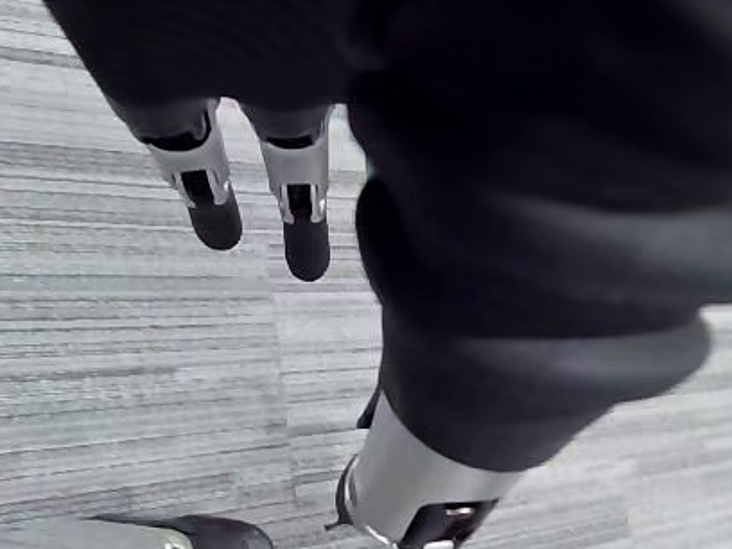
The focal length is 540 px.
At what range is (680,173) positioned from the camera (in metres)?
0.061

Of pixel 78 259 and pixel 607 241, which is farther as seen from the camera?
pixel 78 259

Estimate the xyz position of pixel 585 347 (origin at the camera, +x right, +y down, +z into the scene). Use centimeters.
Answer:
(3.3, 1.1, 7.9)

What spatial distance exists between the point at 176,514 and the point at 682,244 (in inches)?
21.26

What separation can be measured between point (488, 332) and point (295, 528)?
528 millimetres

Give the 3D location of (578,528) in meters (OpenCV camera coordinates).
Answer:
(0.273, 0.325, 0.650)

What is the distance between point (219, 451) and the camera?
534 millimetres

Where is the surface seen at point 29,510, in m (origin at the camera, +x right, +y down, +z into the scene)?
(-0.299, 0.210, 0.461)

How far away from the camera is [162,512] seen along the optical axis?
496 millimetres

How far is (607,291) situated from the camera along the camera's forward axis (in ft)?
0.232

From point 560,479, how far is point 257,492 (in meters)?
0.390

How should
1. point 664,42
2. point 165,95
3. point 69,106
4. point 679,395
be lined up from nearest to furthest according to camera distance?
point 664,42
point 165,95
point 69,106
point 679,395

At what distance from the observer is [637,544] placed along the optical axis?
67.5 cm

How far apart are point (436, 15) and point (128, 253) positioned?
1.864 feet

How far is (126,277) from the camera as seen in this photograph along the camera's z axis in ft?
1.845

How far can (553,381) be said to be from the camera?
0.083 m

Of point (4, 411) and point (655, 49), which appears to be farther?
point (4, 411)

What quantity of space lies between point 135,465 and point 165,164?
0.448 metres

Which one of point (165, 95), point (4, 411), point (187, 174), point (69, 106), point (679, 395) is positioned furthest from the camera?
point (679, 395)

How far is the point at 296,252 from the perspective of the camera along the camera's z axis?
216 millimetres

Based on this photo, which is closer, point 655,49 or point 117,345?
point 655,49

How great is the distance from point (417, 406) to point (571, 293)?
0.042 meters

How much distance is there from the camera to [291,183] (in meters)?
0.177
